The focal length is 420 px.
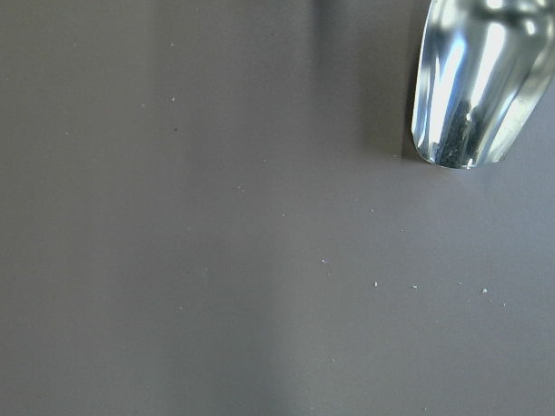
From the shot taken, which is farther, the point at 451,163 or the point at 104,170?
the point at 104,170

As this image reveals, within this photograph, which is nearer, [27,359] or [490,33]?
[490,33]

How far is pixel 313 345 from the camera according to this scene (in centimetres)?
31.9

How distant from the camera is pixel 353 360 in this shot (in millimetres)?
318

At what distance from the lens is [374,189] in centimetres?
31.9

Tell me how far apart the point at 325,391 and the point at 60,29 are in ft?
1.145

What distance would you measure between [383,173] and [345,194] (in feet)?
0.108

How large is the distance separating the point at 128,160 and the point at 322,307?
0.615 ft

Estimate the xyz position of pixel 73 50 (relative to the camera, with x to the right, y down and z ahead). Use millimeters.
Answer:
(-160, -124, 329)

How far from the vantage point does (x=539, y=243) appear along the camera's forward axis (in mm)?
314

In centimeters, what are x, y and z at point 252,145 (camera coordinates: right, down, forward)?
(-2.0, -4.8, 32.3)

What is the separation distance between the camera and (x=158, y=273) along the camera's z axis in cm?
32.4

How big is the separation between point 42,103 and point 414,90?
0.949ft

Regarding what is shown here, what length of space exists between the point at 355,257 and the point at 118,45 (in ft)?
0.808

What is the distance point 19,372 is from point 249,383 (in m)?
0.181

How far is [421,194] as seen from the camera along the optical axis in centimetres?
31.8

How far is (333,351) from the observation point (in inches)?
12.54

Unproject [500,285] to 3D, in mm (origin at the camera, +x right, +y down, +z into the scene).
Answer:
(167, 58, 314)

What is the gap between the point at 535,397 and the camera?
0.313 meters

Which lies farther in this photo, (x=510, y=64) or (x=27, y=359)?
(x=27, y=359)

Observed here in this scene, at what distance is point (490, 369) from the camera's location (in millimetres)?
314
